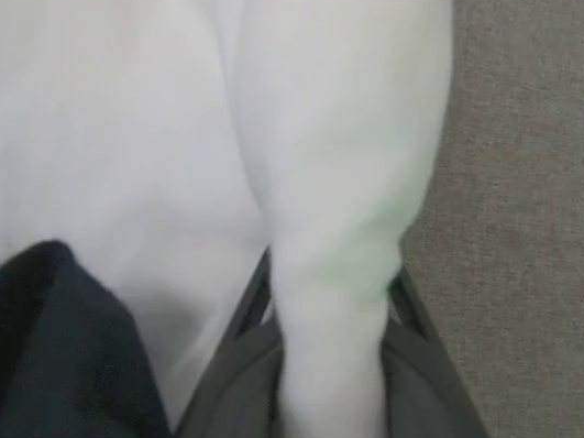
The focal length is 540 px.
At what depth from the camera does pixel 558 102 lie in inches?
9.74

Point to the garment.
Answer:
(69, 111)

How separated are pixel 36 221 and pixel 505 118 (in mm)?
191

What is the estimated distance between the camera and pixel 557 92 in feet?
0.817

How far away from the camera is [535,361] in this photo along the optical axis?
0.212 meters

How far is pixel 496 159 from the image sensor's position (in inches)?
9.02

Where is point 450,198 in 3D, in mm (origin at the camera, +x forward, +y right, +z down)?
(219, 65, -8)

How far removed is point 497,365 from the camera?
20.8 cm

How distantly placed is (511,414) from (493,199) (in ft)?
0.278

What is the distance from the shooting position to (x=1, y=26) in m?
0.171

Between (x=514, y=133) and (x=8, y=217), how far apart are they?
199 mm

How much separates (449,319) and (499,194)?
0.195 ft

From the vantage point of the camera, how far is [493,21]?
25.0 centimetres

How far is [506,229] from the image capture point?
0.727ft

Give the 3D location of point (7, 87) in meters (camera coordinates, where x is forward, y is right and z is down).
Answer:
(0.166, -0.086, -0.040)
